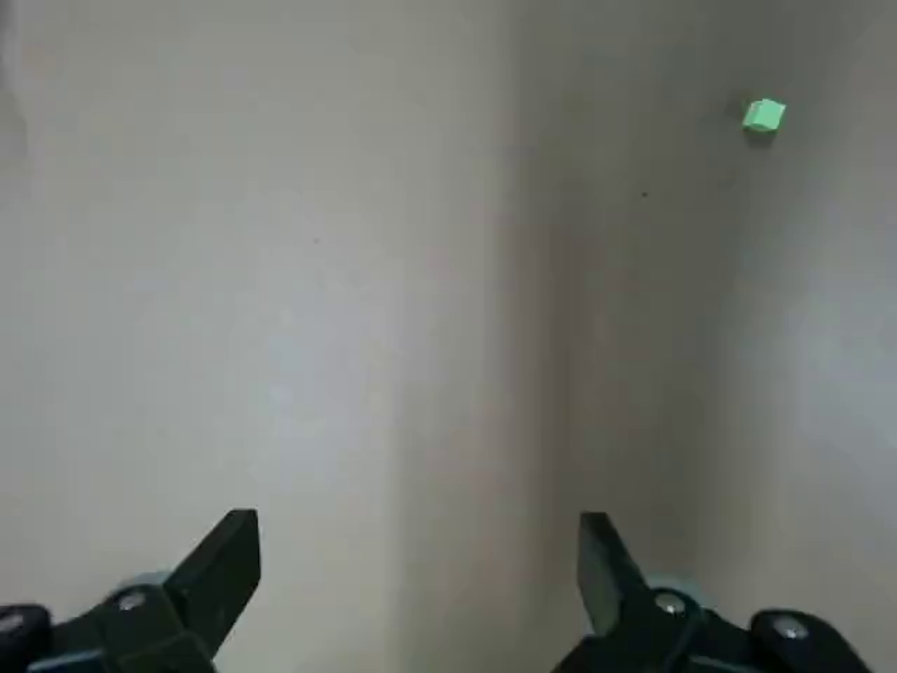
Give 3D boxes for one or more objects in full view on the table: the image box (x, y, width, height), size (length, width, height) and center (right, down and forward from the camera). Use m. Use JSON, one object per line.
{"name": "small green cube", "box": [743, 100, 43, 33], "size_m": [0.027, 0.024, 0.018], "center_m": [0.271, -0.191, 0.468]}

